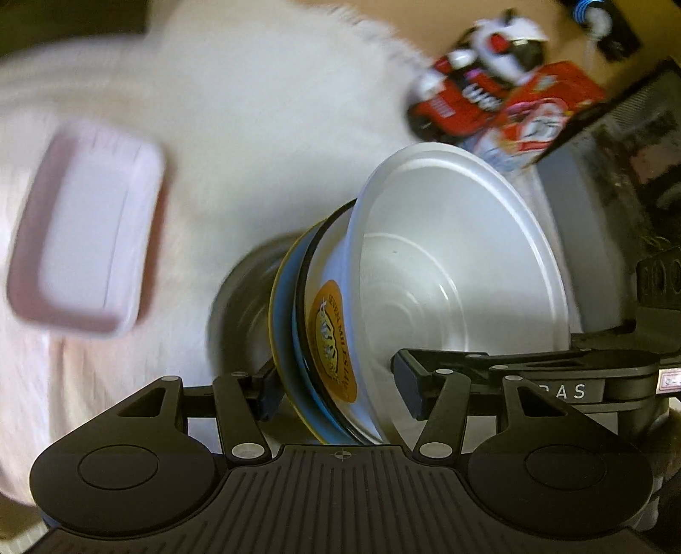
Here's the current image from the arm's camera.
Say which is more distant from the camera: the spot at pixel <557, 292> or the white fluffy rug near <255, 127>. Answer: The white fluffy rug near <255, 127>.
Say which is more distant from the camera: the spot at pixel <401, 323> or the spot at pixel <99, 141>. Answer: The spot at pixel <99, 141>.
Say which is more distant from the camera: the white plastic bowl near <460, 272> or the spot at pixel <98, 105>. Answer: The spot at pixel <98, 105>.
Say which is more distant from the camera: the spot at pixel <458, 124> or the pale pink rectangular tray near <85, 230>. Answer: The spot at pixel <458, 124>.
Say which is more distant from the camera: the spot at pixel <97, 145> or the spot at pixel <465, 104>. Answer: The spot at pixel <465, 104>.
